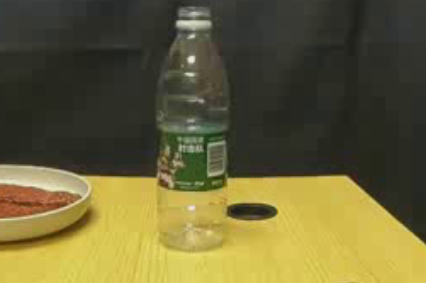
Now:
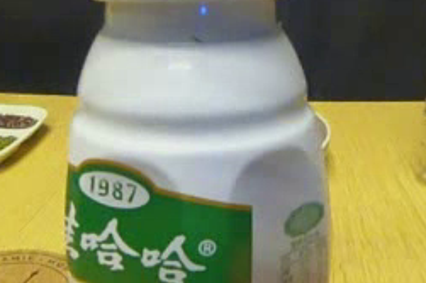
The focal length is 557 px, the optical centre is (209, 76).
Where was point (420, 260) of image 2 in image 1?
out of view
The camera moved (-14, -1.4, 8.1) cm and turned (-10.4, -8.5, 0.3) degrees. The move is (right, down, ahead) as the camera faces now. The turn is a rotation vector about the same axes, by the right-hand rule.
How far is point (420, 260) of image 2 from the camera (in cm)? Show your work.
Match in image 1: out of view, so can't triangulate
Estimated depth ≈ 28.7 cm
